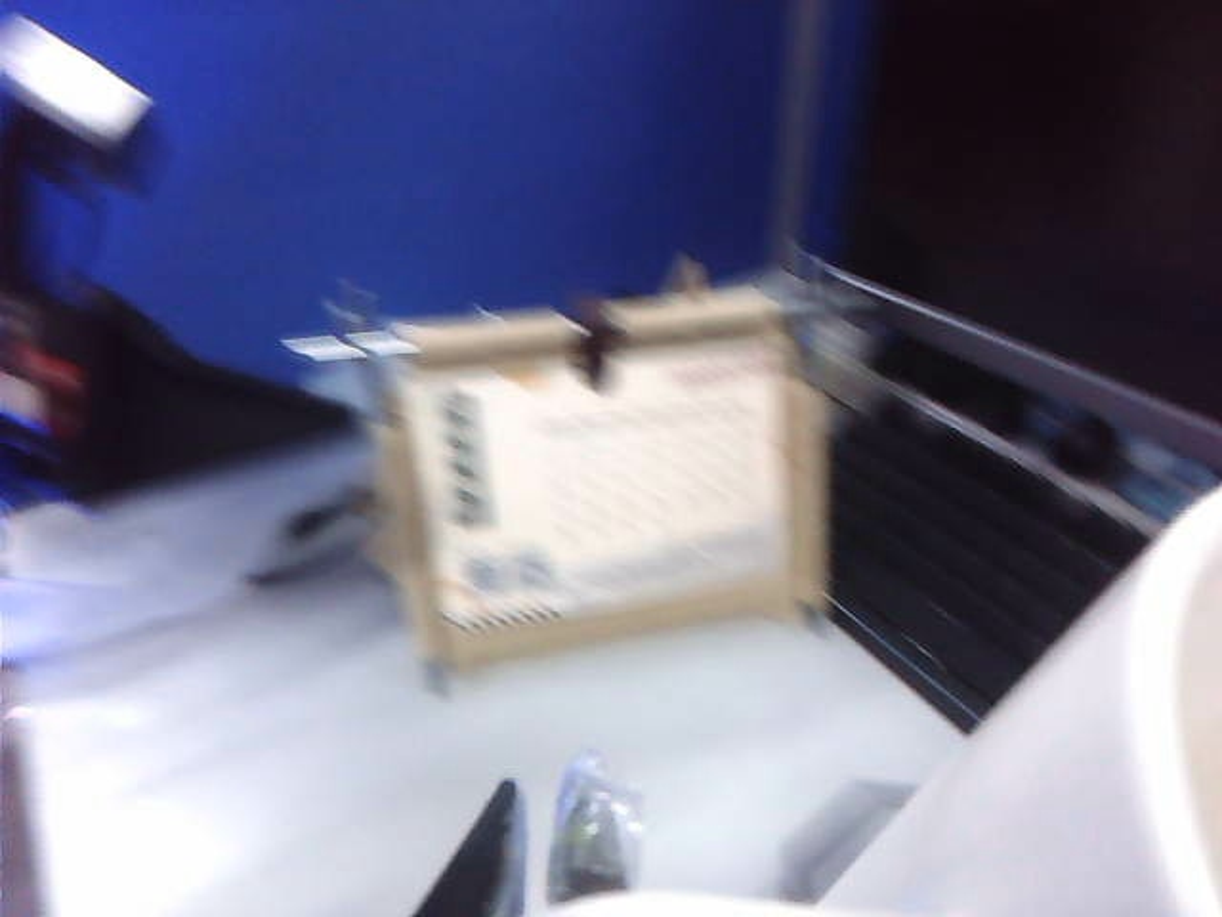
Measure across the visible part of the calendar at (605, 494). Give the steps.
Actual size ≈ 14.8 cm
Edges: (581, 327), (626, 635)
Apparent size = √((626 - 581)² + (635 - 327)²) = 311 px
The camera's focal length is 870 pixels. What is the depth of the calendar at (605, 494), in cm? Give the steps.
Distance from the camera = focal length × actual size / apparent size = 870 × 14.8 / 311 = 41.4 cm
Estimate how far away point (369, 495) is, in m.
0.512
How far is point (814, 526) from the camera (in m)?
0.415
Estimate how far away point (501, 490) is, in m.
0.388
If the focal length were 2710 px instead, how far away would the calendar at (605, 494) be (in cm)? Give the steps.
Distance from the camera = focal length × actual size / apparent size = 2710 × 14.8 / 311 = 129.0 cm
